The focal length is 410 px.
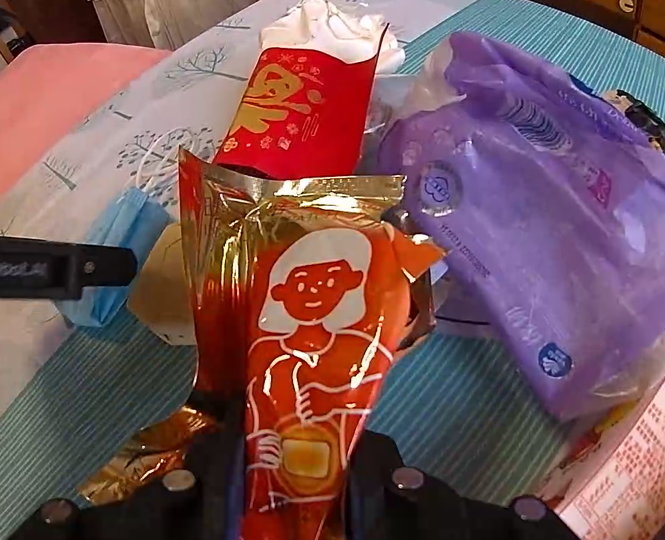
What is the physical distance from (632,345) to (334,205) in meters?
0.108

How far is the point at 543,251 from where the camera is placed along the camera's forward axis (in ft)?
0.420

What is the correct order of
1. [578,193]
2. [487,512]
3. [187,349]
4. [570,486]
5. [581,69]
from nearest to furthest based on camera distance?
[487,512] < [570,486] < [578,193] < [187,349] < [581,69]

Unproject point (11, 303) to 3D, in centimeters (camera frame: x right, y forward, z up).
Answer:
(-22.9, 22.6, -2.1)

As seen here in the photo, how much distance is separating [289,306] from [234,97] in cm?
25.4

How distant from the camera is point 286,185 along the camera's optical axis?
0.131m

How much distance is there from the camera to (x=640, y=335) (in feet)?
0.332

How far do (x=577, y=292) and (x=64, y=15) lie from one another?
3.400 metres

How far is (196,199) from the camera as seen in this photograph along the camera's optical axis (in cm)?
12.7

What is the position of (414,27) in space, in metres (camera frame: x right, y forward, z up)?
(0.080, 0.323, 0.222)

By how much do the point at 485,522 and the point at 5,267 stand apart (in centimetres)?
14.2

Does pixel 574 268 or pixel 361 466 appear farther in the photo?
pixel 574 268

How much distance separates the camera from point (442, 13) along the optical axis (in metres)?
0.337

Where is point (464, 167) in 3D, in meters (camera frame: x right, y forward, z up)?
(0.049, 0.143, 0.038)

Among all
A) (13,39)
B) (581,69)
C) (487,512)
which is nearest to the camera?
(487,512)

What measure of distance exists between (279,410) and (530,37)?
0.375 meters

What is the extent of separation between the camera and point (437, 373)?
0.529 ft

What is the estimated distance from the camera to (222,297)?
11.9 cm

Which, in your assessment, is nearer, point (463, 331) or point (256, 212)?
point (256, 212)

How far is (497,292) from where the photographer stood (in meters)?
0.137

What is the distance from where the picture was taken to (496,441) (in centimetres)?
14.2

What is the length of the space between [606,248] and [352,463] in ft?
0.333

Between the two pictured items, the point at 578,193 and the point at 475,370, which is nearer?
the point at 578,193
